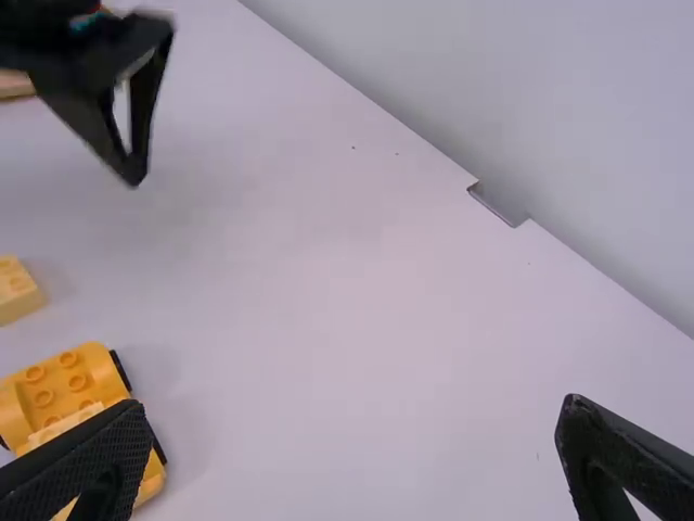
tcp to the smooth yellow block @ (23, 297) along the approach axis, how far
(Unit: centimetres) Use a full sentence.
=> Along the gripper's pointing direction, the smooth yellow block @ (23, 297) lies ahead of the fingertips by 15.4 centimetres.
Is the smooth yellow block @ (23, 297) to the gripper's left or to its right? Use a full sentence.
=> Aligning the TCP with the smooth yellow block @ (23, 297) requires a shift to the left.
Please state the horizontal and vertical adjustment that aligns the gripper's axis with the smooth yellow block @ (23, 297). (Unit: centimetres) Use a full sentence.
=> In the gripper's own frame, pointing the fingers straight at the smooth yellow block @ (23, 297) calls for a shift of 20.3 centimetres to the left and 5.9 centimetres down.
